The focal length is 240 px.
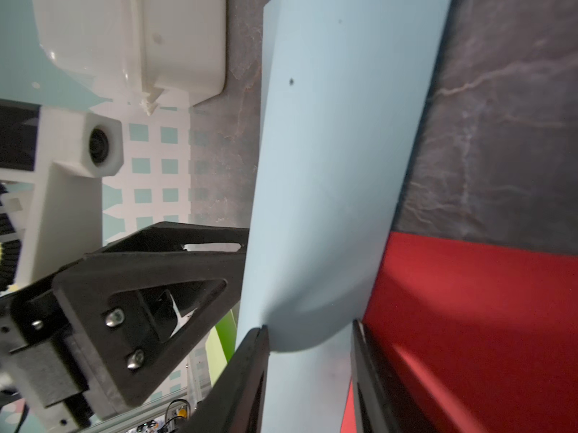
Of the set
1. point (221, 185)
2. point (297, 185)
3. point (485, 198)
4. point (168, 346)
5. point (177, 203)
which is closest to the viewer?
point (485, 198)

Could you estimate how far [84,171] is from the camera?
13.4cm

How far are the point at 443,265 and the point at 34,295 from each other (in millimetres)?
170

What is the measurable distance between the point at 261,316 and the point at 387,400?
0.050m

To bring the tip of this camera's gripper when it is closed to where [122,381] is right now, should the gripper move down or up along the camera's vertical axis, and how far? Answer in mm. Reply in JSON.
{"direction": "down", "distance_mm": 20}

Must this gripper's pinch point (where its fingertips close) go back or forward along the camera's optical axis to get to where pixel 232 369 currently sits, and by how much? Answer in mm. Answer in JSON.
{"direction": "back", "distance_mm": 23}

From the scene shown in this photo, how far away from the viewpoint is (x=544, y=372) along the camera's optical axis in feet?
0.162

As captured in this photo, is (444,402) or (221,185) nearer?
(444,402)

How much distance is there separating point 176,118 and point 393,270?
531 millimetres

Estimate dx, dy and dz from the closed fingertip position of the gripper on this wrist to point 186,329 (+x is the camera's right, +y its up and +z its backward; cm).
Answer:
(-5.8, -0.4, -3.0)

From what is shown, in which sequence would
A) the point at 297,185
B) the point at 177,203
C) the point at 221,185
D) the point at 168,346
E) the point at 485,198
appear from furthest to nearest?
1. the point at 177,203
2. the point at 221,185
3. the point at 168,346
4. the point at 297,185
5. the point at 485,198

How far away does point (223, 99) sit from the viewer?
0.260 metres

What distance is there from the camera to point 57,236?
13.4 cm

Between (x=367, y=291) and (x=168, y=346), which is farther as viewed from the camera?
(x=168, y=346)

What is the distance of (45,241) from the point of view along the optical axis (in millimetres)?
128

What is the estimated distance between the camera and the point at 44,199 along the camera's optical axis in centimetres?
12.6

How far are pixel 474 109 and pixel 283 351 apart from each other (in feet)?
0.320

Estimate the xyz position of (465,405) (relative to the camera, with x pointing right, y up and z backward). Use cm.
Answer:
(4.8, -4.8, -6.4)

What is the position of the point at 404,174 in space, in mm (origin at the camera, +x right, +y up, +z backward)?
(36, 12, -73)

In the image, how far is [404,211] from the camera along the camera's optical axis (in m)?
0.077

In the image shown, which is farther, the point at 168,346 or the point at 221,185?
the point at 221,185

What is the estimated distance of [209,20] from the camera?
21.6 centimetres

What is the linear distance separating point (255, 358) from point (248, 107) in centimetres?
17.0

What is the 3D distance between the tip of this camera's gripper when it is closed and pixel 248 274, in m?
0.036

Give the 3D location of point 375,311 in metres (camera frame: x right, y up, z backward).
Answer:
(0.032, -0.033, -0.088)

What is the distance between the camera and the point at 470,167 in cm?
5.9

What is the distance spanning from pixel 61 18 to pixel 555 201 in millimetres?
290
